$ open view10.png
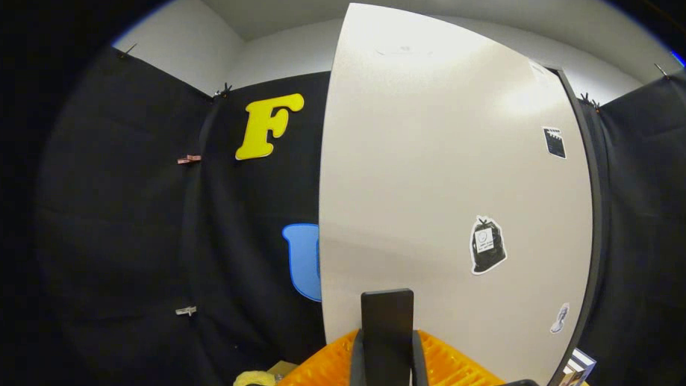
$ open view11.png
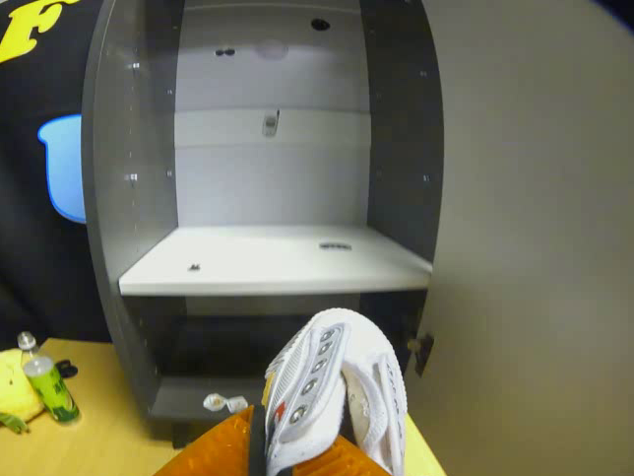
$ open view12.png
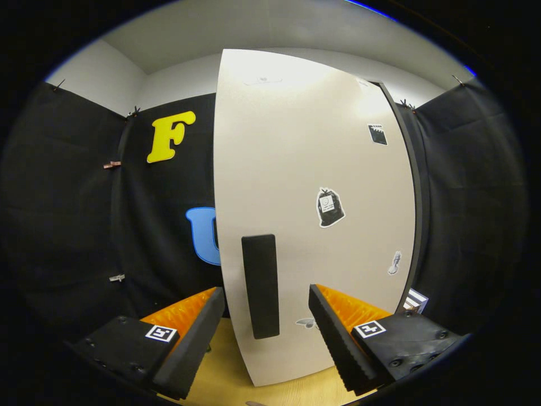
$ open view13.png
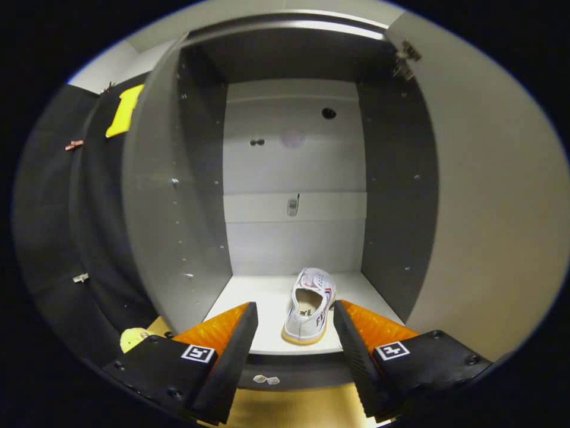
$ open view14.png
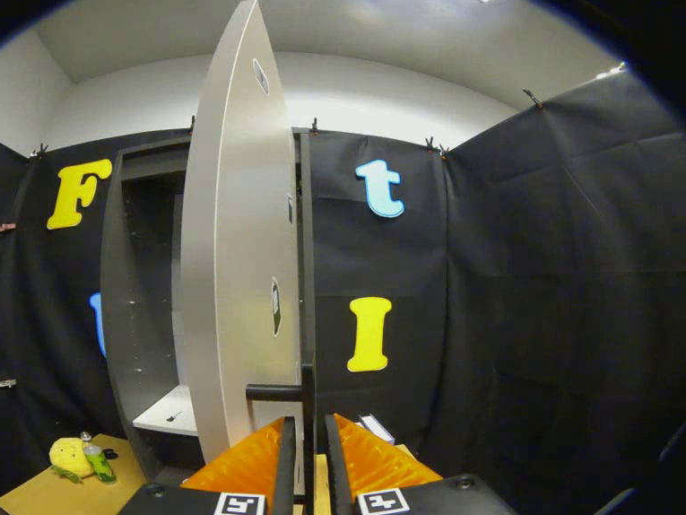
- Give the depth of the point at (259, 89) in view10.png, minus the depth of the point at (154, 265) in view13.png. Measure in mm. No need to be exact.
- 815 mm
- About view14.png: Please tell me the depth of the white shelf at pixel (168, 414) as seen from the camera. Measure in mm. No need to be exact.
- About 442 mm
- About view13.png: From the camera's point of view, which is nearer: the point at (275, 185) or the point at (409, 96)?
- The point at (409, 96)
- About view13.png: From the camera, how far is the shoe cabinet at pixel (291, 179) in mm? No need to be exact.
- About 438 mm
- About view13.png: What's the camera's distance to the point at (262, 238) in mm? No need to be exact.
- About 459 mm
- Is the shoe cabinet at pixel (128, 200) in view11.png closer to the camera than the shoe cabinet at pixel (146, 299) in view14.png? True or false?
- True
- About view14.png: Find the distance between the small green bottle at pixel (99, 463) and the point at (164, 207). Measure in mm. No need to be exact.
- About 802 mm
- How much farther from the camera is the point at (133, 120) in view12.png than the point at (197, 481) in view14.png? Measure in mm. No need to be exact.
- 749 mm
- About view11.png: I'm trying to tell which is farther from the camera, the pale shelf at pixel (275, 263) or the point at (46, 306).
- The point at (46, 306)
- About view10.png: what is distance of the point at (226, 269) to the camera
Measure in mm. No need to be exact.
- About 849 mm
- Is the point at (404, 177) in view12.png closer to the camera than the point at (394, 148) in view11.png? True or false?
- True
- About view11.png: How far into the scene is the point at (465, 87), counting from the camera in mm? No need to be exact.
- About 271 mm
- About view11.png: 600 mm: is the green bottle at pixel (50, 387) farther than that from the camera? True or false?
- False
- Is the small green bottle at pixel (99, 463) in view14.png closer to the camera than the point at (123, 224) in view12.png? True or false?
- True
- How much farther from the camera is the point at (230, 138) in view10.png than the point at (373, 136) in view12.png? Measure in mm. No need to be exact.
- 699 mm
